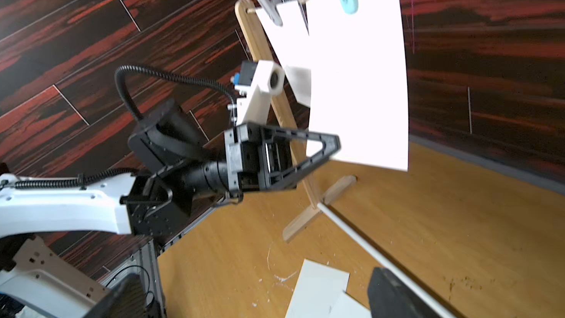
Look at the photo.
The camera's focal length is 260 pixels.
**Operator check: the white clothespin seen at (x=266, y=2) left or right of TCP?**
right

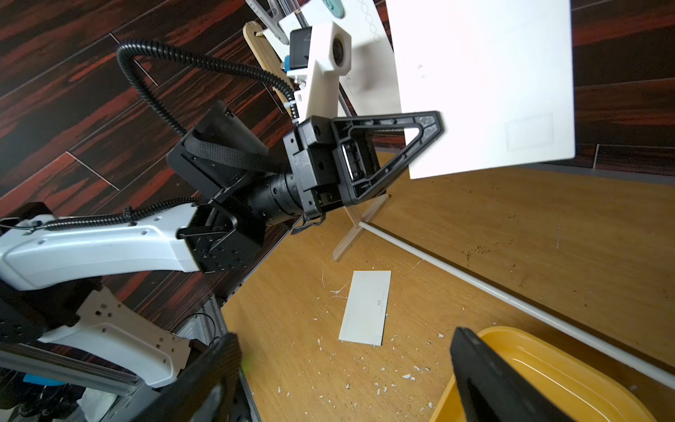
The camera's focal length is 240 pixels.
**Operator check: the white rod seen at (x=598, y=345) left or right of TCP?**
right

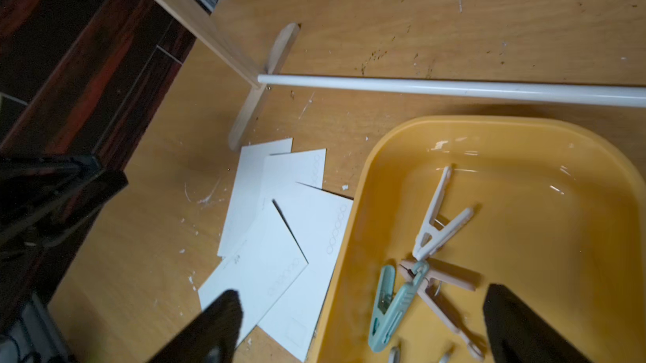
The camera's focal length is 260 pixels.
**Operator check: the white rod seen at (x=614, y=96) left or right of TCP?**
right

